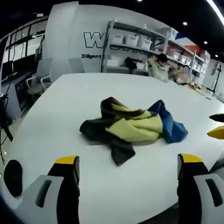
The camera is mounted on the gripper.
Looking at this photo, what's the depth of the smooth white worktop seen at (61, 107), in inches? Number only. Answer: 15.4
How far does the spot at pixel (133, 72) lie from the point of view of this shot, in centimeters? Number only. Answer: 258.7
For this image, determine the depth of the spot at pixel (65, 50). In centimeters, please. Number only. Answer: 193.1
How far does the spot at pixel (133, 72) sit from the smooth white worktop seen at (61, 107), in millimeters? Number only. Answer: 2580
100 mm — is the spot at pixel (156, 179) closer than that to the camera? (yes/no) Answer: No.
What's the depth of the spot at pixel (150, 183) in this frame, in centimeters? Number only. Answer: 16.0
